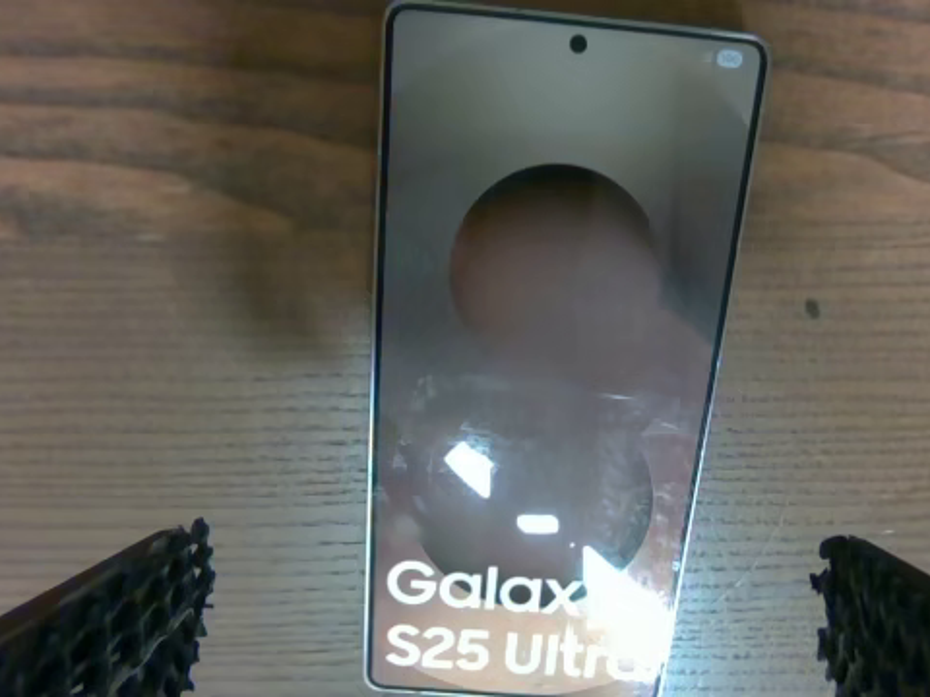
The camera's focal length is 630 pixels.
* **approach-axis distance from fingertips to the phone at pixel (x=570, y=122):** 6 cm
